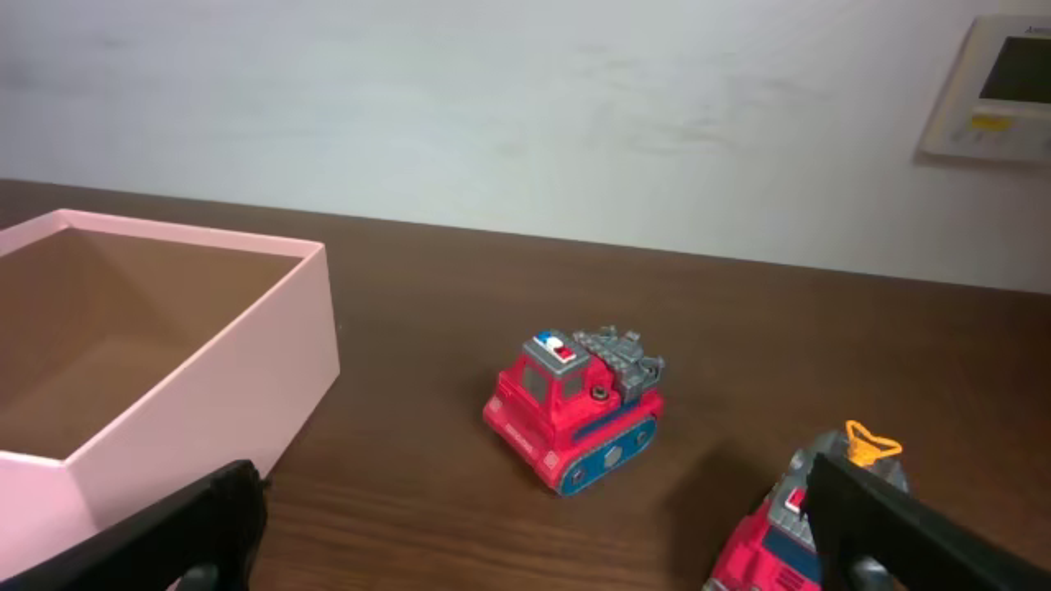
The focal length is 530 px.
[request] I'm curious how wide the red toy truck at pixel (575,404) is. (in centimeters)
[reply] 10.2
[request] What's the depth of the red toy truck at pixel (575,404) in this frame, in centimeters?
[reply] 28.9
